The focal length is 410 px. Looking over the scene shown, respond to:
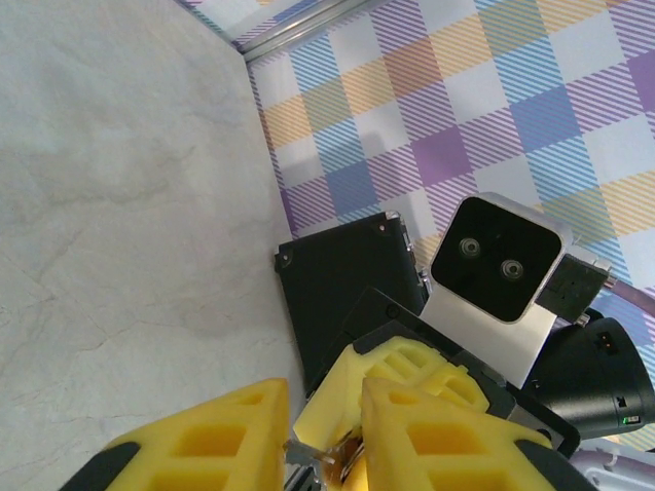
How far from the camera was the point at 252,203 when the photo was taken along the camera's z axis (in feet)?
2.13

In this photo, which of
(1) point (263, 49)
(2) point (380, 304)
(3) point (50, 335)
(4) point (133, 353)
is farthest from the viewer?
(1) point (263, 49)

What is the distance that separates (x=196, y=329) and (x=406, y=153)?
0.50 metres

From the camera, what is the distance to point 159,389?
1.220 ft

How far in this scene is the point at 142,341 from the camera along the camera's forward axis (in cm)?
37.0

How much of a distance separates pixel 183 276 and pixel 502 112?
590 mm

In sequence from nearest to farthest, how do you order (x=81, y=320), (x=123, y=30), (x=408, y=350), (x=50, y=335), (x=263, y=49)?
(x=408, y=350) < (x=50, y=335) < (x=81, y=320) < (x=123, y=30) < (x=263, y=49)

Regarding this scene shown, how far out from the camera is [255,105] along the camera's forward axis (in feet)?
2.54

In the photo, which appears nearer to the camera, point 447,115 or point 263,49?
point 447,115

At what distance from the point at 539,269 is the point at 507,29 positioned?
0.70m

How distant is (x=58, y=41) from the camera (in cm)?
38.0

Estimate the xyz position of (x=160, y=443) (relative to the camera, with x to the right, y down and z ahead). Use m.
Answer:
(-0.026, 0.031, 0.062)

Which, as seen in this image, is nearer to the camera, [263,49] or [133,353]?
[133,353]

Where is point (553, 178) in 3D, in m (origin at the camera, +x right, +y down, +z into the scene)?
(0.379, -0.113, 0.677)

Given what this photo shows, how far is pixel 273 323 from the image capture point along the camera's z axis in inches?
23.61

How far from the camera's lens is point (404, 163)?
0.76 metres

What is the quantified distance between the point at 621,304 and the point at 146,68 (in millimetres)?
779

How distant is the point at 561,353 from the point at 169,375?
335mm

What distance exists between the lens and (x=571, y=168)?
0.67 metres

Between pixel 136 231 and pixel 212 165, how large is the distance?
0.654 ft

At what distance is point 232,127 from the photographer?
66.5 centimetres

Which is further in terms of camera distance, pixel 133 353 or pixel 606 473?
pixel 133 353

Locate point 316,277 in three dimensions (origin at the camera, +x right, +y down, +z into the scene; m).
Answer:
(-0.017, 0.049, 0.617)
